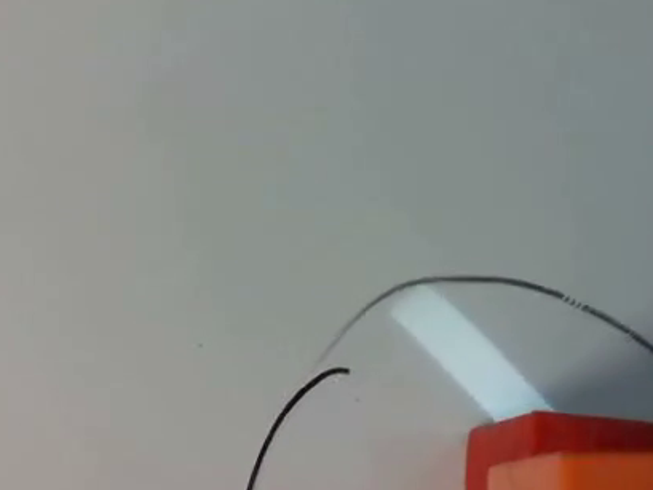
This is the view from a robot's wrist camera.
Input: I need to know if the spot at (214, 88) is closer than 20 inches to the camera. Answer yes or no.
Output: Yes
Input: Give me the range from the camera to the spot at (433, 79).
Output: 9.9 inches
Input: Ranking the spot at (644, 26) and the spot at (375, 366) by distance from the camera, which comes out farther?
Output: The spot at (644, 26)
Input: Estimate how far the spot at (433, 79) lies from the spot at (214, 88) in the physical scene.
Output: 2.2 inches
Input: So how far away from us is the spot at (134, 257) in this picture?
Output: 9.1 inches
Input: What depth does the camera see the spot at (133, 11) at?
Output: 9.9 inches
